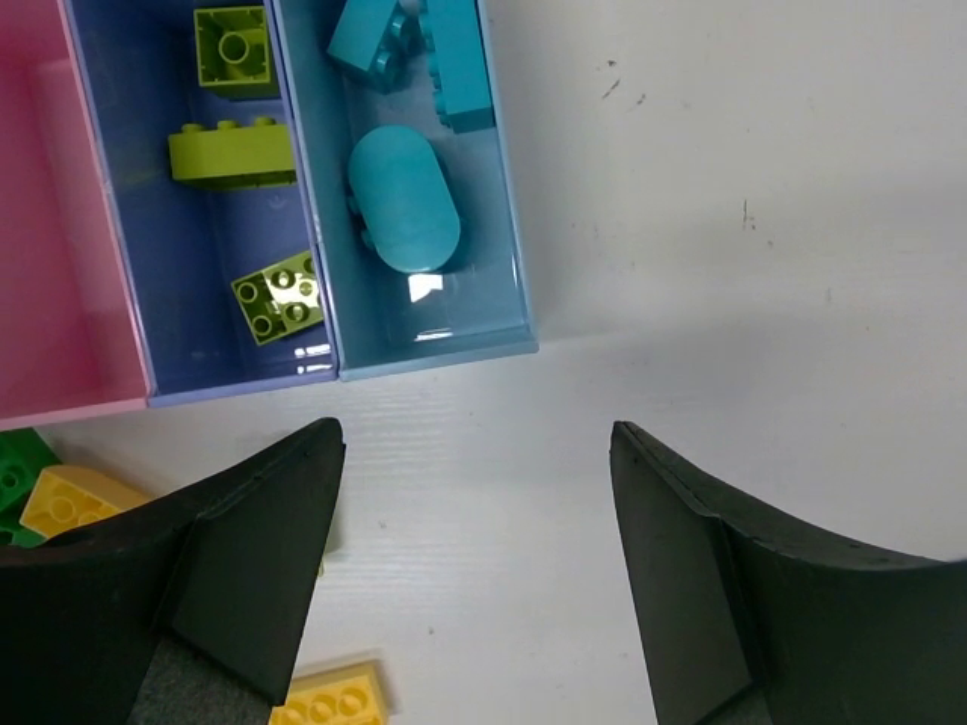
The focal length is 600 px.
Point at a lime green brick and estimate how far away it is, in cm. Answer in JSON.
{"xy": [280, 301], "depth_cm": 26.6}
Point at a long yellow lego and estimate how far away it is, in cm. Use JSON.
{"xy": [343, 695], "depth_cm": 29.9}
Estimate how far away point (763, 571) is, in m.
0.064
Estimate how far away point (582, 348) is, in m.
0.285
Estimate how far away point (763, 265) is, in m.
0.277
